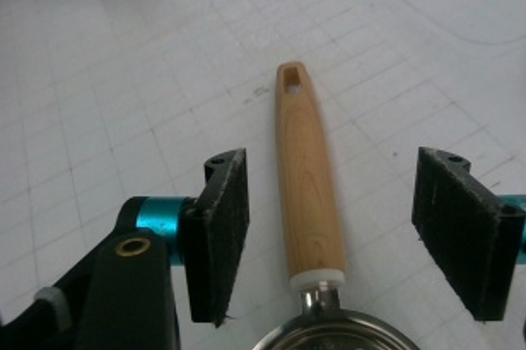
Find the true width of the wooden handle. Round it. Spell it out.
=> Two centimetres.
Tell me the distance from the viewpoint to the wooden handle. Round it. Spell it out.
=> Fourteen centimetres.
